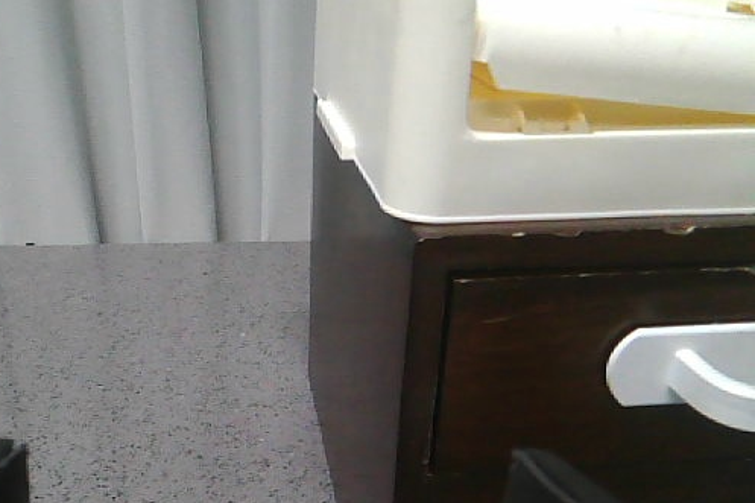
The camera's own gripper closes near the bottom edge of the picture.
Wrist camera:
By how much should the gripper move forward to bring its tips level with the drawer at <530, 341>, in centimeters? Round it. Number only.
13
Relative to the hand, does the drawer at <530, 341> fall on the left or right?
right
